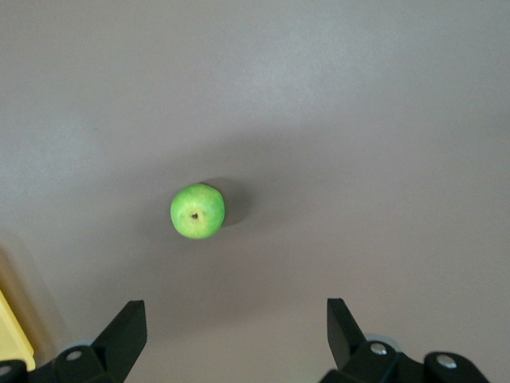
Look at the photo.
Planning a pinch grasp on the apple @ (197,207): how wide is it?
0.077 metres.
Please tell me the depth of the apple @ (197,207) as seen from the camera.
0.429 metres.
